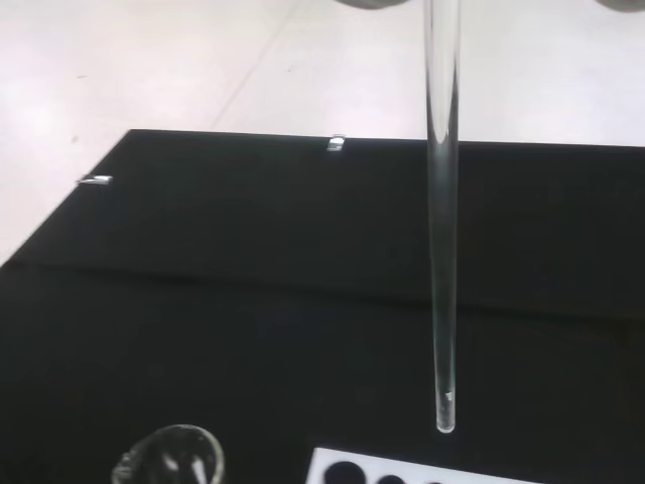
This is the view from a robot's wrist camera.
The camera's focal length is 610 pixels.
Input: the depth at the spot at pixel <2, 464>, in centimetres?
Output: 52.4 cm
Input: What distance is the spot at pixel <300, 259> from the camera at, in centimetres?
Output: 70.7 cm
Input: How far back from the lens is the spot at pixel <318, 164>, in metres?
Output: 0.869 m
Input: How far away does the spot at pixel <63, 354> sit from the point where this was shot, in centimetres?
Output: 61.7 cm
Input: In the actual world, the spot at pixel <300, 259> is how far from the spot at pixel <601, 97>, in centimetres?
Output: 135.1 cm
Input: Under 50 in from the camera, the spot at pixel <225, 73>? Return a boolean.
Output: false
